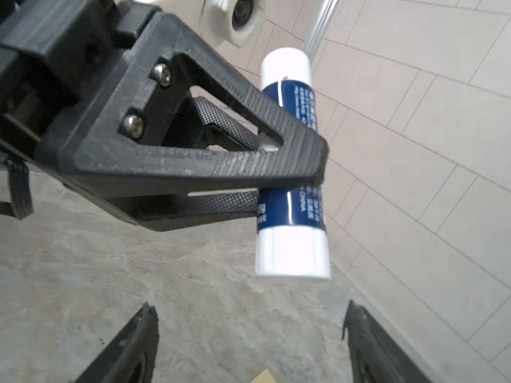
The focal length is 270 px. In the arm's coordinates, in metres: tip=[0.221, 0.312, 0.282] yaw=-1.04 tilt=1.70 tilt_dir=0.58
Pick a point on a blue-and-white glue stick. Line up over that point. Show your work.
Blue-and-white glue stick: at (292, 243)
Spot straight below the gripper: (246, 322)
Error right in the image ≈ 0.002 m
Error up in the image ≈ 0.001 m
Image right, in the arm's axes = (cos(yaw), sin(yaw)) = (cos(-1.04), sin(-1.04)) = (0.506, -0.862)
Image up, in the arm's axes = (-sin(yaw), cos(yaw)) = (0.862, 0.506)
Move = error right × image right + error up × image up = 0.002 × (0.506, -0.862) + 0.001 × (0.862, 0.506) = (0.002, -0.001) m
Target = tip + move = (0.221, 0.312) + (0.002, -0.001) = (0.223, 0.311) m
Length of the move = √(0.002² + (-0.001)²) = 0.002 m
Already lined up (within 0.02 m)? 0.002 < 0.02, so yes
